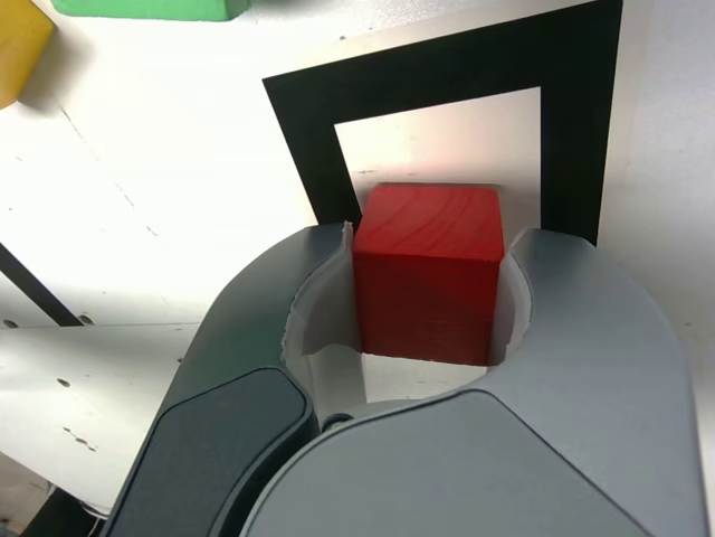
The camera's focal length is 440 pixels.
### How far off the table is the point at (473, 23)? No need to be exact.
0 inches.

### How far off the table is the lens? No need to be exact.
5 inches.

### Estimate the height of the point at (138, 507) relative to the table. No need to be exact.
5 inches.

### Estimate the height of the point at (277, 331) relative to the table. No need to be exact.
3 inches.

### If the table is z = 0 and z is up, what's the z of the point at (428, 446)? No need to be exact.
4 inches.

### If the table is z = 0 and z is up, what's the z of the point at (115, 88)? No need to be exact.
0 inches.

